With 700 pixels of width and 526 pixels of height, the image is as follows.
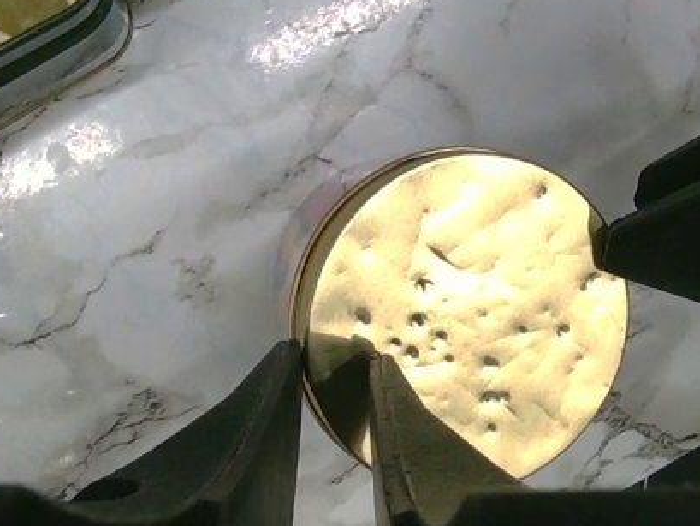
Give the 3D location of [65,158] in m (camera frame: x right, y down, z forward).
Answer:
(-0.082, -0.030, 0.195)

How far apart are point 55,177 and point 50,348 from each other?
0.166ft

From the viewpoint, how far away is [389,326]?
149mm

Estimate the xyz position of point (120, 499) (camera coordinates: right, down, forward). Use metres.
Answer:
(-0.026, 0.027, 0.075)

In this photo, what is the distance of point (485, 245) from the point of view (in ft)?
0.498

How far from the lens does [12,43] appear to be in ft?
0.458

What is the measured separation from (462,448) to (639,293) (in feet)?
0.566

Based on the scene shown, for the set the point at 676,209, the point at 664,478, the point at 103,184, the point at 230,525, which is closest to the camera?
the point at 230,525

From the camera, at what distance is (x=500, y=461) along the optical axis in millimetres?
154

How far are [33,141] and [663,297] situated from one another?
0.703 feet

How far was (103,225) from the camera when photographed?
0.199 meters

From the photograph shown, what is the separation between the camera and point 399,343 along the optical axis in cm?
14.9

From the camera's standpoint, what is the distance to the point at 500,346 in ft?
0.507

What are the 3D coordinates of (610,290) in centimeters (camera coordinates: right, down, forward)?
(6.3, 0.7, 15.9)

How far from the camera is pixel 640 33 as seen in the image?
8.89 inches

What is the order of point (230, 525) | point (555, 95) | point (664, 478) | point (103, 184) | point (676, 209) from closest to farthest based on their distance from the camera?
1. point (230, 525)
2. point (676, 209)
3. point (103, 184)
4. point (555, 95)
5. point (664, 478)

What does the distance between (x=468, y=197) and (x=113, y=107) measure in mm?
110

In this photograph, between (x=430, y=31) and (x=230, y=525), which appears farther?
(x=430, y=31)

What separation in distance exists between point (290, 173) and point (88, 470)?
0.111 metres

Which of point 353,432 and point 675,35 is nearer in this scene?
point 353,432

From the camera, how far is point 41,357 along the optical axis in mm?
200

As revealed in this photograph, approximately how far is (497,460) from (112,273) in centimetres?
12.3

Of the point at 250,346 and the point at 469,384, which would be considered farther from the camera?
the point at 250,346
